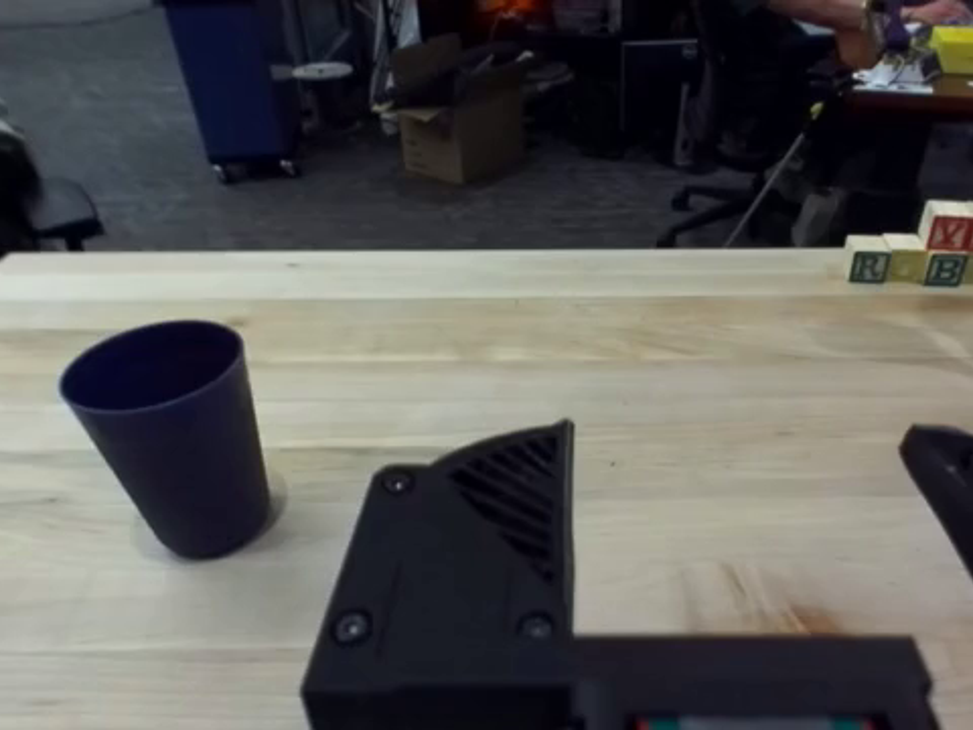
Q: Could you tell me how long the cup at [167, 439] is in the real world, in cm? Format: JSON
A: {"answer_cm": 11.9}
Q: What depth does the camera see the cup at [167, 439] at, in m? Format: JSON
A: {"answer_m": 0.316}
